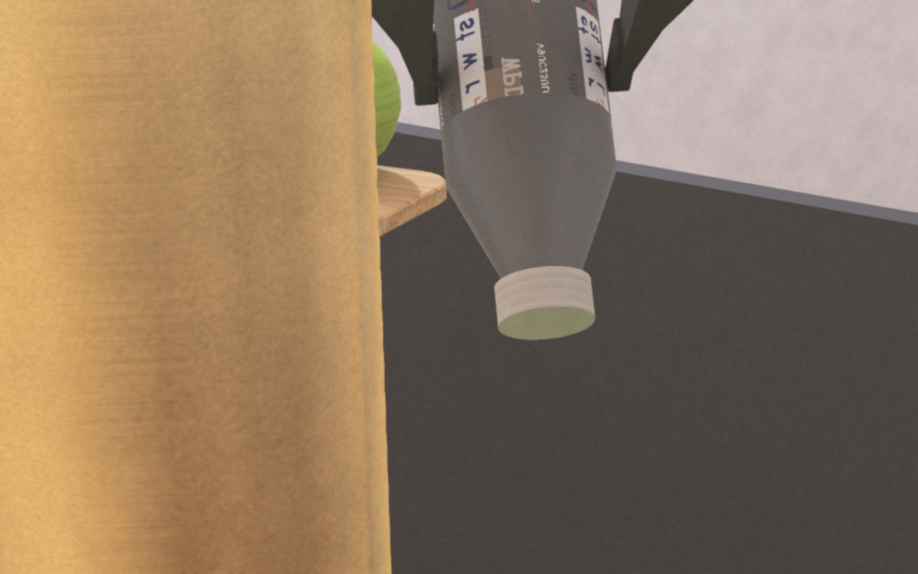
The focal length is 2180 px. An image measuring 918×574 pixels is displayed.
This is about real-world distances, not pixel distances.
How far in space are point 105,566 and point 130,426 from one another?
0.087 feet

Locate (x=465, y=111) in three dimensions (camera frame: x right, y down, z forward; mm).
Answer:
(2, -54, 677)

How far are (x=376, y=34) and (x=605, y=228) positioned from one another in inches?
119.31

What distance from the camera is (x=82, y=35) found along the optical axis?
33.5 cm

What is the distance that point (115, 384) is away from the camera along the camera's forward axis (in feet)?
1.171

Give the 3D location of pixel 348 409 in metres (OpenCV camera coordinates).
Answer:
(-0.019, 0.021, 0.382)

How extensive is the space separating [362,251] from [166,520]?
57 millimetres

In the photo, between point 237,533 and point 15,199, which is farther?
point 237,533

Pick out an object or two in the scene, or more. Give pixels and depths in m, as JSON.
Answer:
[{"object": "bottle", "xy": [528, 149], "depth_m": 0.664}]

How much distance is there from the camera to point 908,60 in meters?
4.665

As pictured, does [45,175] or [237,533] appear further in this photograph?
[237,533]

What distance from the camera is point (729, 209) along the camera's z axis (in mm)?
1119

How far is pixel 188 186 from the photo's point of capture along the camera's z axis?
34.6cm

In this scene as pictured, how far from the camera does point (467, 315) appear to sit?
1.241m

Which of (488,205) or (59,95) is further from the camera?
(488,205)

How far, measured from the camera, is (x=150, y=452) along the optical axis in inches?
14.24

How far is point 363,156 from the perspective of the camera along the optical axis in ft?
1.235

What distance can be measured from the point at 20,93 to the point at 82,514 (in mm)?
73
